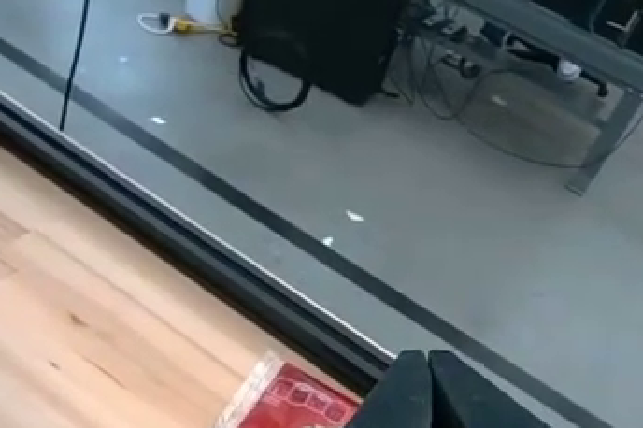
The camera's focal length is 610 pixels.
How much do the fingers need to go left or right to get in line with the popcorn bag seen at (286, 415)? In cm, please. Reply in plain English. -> 5.4cm left or so.
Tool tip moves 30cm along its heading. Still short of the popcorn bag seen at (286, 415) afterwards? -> Nope
